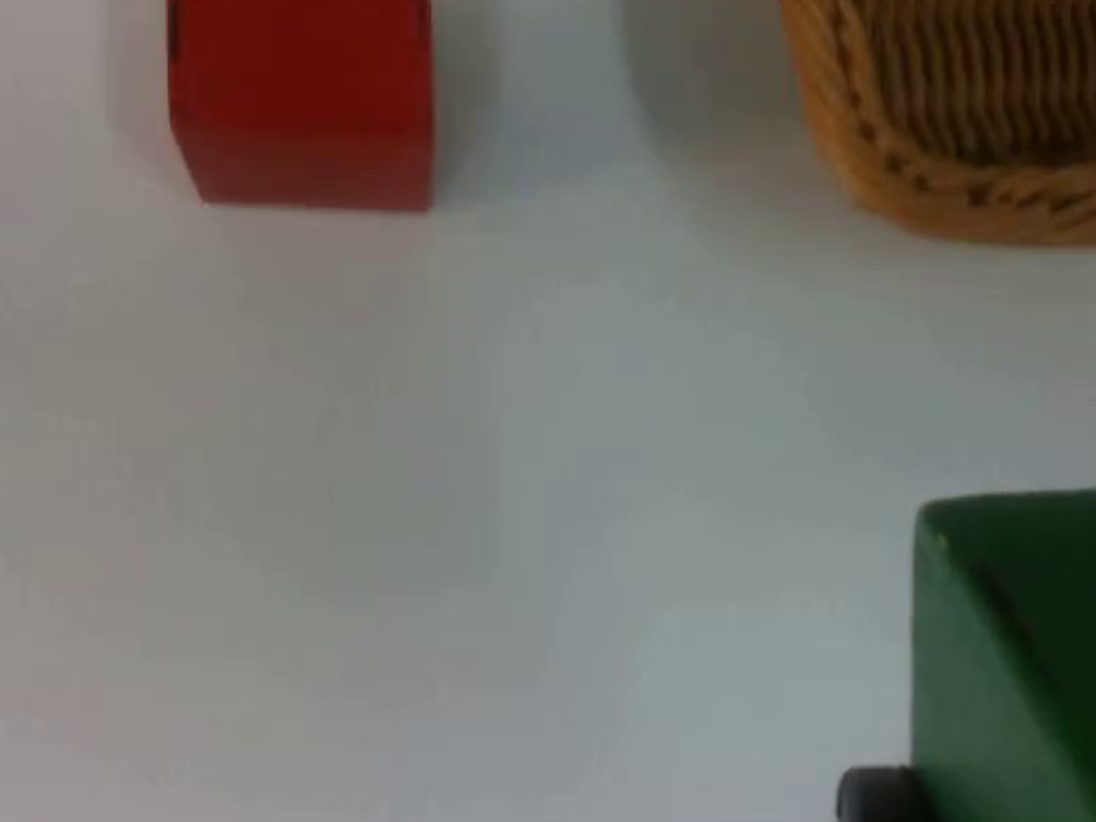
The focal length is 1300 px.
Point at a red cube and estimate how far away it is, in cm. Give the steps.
Location: (300, 66)
Opposite edges: (170, 90), (432, 90)
Size in pixels = 432 − 170 = 262 px
Physical size ≈ 4.9 cm
Distance = focal length × physical size / size in pixels = 1300 × 4.9 / 262 = 24.3 cm
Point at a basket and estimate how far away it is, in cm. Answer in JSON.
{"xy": [999, 107], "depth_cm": 32.9}
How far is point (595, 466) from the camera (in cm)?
31.3
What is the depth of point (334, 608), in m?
0.297
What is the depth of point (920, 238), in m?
0.335
